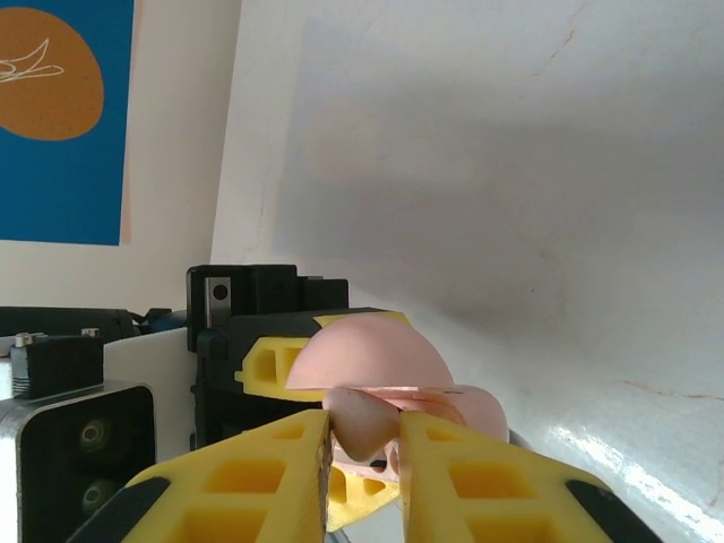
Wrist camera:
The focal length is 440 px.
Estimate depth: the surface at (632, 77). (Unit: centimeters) 17.2 cm.
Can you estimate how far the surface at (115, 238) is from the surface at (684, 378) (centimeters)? 72.8 cm.
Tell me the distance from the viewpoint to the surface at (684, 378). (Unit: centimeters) 15.4 cm.
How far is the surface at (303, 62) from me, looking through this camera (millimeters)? 431 mm.
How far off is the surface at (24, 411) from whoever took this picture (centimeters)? 11.6 cm.
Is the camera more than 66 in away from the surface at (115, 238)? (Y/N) N.
